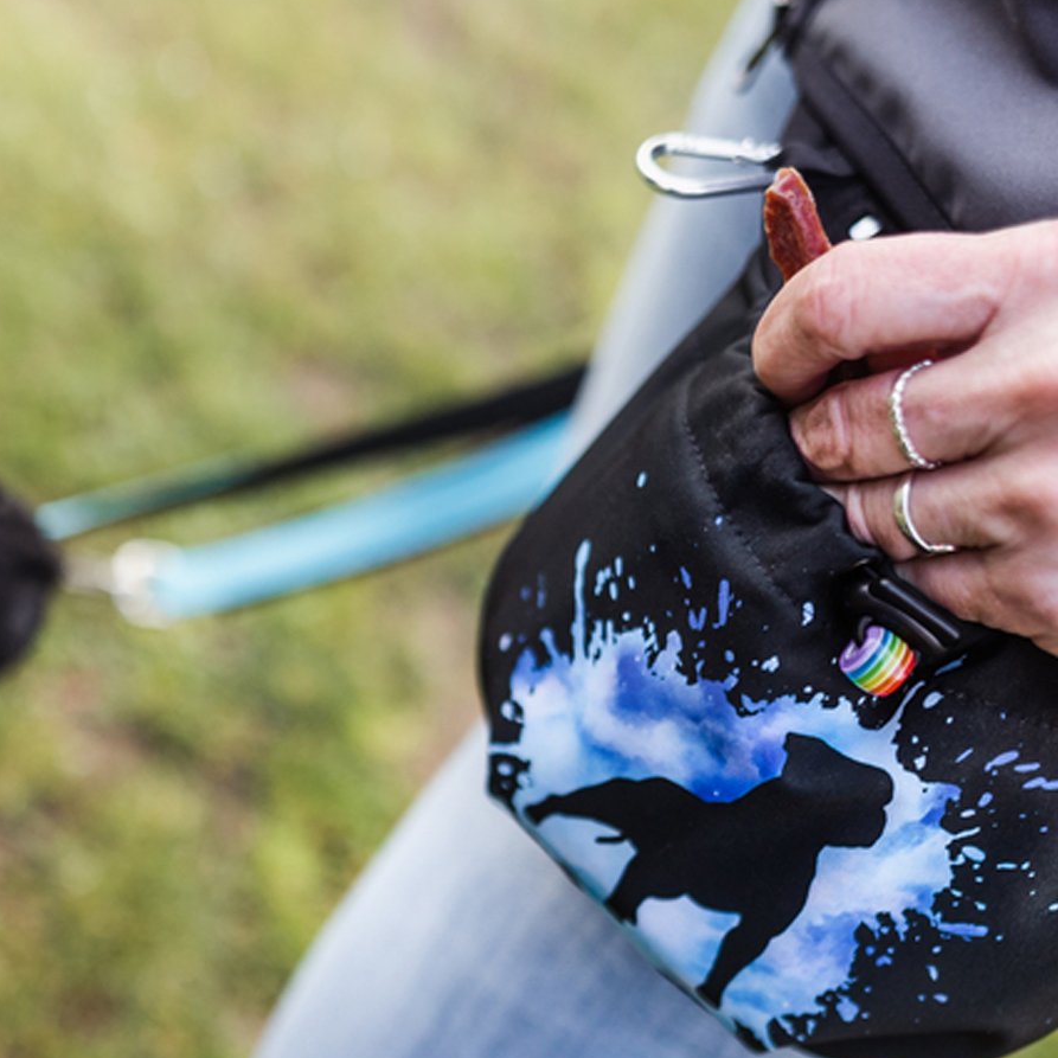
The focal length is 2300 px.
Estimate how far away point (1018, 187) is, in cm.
48.6
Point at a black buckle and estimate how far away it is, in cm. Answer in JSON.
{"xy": [908, 614], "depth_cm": 48.9}
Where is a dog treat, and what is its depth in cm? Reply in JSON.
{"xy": [792, 224], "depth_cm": 49.4}
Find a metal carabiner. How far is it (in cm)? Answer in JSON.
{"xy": [707, 153], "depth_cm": 53.8}
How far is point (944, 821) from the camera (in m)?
0.508
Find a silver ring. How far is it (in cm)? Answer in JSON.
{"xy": [902, 420], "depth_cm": 47.5}
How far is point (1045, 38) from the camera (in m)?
0.492
